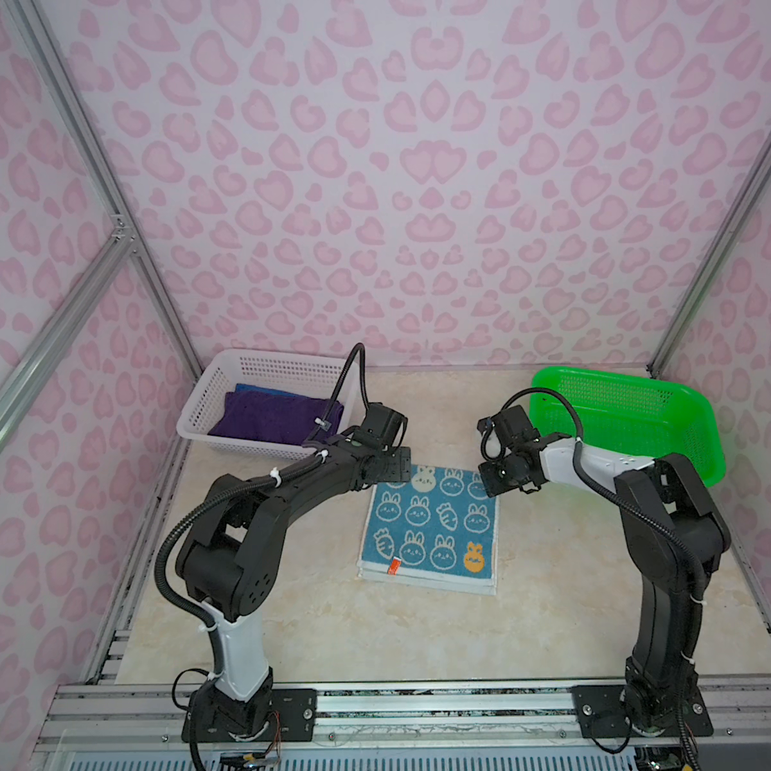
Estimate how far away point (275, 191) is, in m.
0.923
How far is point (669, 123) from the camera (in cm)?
83.7
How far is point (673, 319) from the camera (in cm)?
114.9
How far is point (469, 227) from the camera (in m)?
0.985
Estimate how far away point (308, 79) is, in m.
0.790
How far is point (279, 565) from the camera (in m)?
0.533
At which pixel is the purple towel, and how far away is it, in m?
(248, 416), 1.084 m
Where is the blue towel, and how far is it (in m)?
(239, 387), 1.168 m
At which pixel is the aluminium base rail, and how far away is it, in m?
(69, 714), 0.767 m
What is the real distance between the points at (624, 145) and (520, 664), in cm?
92.6
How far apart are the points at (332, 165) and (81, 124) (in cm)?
41.4
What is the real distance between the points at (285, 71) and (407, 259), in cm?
39.8
